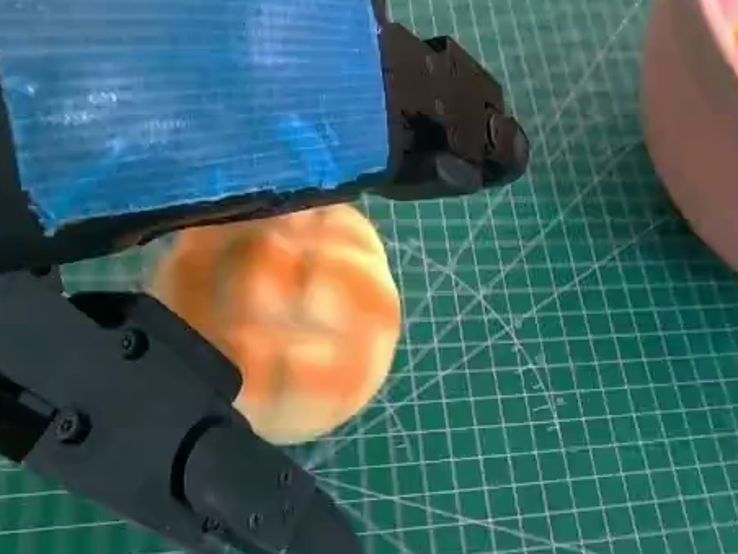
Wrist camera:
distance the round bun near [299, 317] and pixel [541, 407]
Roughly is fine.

11 centimetres

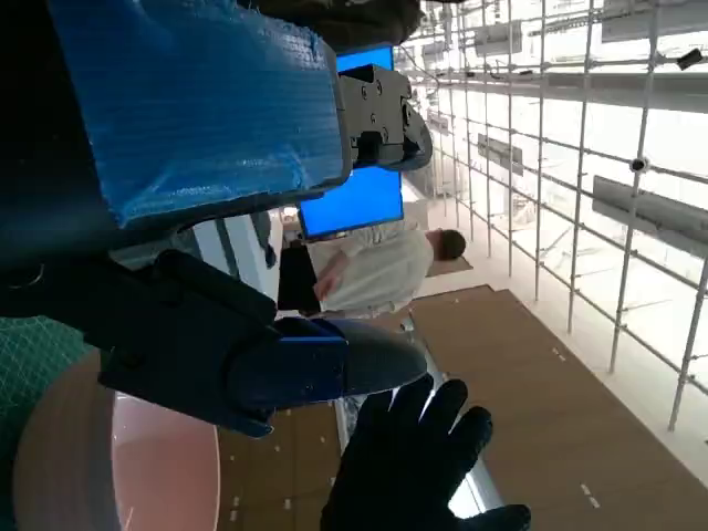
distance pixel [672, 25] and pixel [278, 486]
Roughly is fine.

293 centimetres

